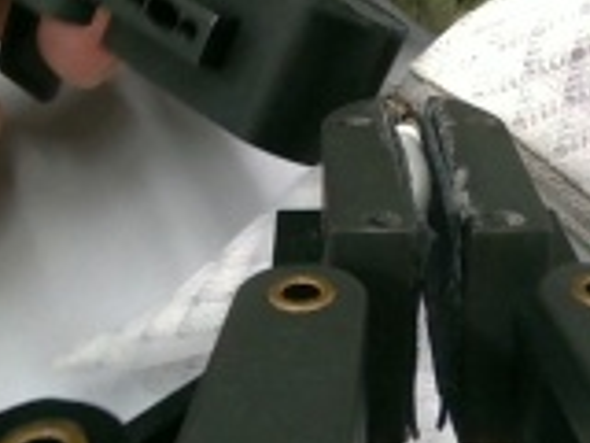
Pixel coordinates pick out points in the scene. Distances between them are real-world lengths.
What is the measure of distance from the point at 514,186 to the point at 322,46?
0.154 feet

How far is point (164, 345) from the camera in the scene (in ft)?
0.549

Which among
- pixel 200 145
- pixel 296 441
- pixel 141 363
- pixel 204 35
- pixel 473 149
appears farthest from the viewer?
pixel 200 145

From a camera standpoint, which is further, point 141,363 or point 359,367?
point 141,363

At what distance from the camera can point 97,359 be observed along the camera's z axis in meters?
0.176

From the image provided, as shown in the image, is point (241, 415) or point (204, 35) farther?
point (204, 35)

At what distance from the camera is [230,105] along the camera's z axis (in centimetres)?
12.3

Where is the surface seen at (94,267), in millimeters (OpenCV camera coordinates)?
(-47, 10, 197)

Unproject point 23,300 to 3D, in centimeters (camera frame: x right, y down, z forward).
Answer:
(-6.4, 1.8, 19.8)

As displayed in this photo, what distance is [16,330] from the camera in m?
0.194

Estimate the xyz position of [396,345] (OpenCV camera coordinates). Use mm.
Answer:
(10, 12, 78)

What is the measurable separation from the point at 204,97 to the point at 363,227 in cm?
5.8

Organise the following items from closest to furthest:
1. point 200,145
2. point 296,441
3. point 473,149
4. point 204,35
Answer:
point 296,441 < point 473,149 < point 204,35 < point 200,145

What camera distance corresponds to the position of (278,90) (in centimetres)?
11.9

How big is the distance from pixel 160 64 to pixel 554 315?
0.277 feet

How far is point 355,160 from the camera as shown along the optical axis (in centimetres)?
8.8

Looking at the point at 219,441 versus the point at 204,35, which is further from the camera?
the point at 204,35

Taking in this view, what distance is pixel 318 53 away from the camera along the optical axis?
0.118 m

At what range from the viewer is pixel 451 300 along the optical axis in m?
0.081

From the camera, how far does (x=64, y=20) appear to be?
5.09 inches

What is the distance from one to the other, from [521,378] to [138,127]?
0.165 m

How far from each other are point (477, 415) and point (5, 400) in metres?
0.132

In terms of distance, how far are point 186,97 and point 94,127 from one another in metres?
0.107
